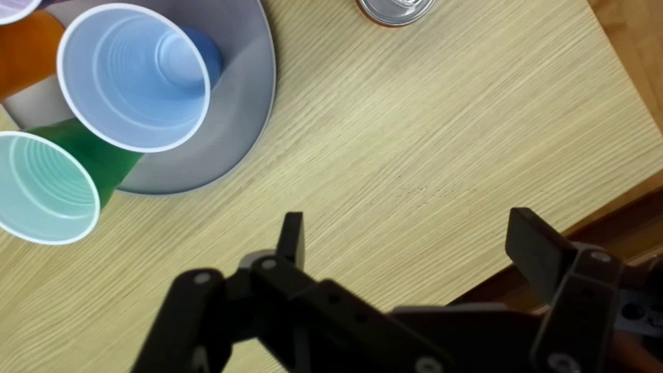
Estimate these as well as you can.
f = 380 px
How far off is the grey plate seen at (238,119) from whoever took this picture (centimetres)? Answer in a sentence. The camera is separated from the grey plate seen at (238,119) by 37.6 centimetres.
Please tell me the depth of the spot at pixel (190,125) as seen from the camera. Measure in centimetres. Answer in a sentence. The estimated depth of the spot at pixel (190,125) from the camera is 26.3 centimetres.
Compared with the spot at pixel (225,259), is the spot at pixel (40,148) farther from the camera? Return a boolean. False
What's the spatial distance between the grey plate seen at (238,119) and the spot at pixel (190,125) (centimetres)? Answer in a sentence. Measured point to point, the grey plate seen at (238,119) and the spot at pixel (190,125) are 11.6 centimetres apart.
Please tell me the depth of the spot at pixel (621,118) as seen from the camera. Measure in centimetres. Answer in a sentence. Looking through the camera, the spot at pixel (621,118) is about 36.9 centimetres away.
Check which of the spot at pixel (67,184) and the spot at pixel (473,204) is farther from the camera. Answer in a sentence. Of the spot at pixel (67,184) and the spot at pixel (473,204), the camera is farther from the spot at pixel (473,204).
